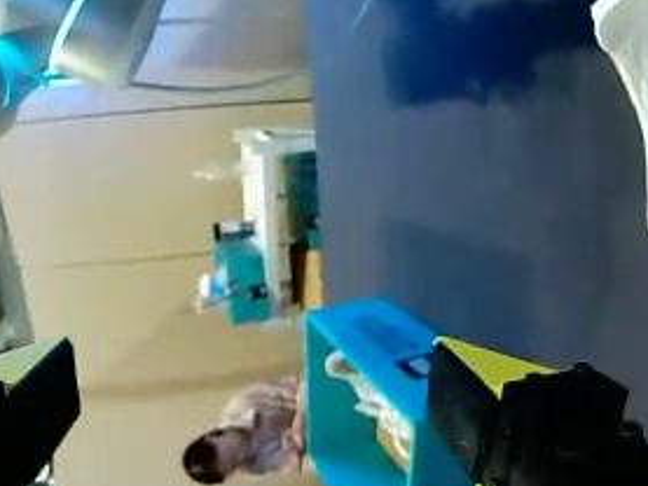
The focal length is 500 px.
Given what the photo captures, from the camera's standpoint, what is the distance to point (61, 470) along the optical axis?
85.02 inches

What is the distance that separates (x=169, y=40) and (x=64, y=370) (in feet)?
7.170

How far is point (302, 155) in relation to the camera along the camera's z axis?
2013 mm

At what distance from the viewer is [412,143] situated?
0.682m

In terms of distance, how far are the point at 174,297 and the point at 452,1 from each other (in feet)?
7.506

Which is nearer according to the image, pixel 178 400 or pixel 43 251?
pixel 43 251

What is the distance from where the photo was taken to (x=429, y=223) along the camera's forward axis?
0.673 metres

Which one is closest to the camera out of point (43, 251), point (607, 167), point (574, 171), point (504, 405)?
point (504, 405)

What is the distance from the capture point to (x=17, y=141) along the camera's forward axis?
1.935 m

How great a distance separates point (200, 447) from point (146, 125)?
1424mm

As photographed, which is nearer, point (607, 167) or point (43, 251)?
point (607, 167)

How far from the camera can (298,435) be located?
1794 mm

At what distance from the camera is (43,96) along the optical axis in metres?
1.886

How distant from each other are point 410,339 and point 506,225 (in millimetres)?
224

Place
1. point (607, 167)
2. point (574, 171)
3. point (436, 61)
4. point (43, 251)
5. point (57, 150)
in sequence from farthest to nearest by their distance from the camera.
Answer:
point (43, 251), point (57, 150), point (436, 61), point (574, 171), point (607, 167)

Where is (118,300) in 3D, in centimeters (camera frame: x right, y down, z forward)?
(-106.4, 32.8, 243.7)

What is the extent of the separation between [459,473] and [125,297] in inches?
89.33

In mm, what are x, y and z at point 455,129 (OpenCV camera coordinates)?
(163, -133, 581)

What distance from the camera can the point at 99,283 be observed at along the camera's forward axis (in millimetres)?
2368

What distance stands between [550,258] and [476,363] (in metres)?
0.413

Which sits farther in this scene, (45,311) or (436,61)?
(45,311)

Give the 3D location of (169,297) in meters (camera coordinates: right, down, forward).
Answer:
(-0.802, 0.306, 2.520)

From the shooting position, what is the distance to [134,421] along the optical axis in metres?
2.560
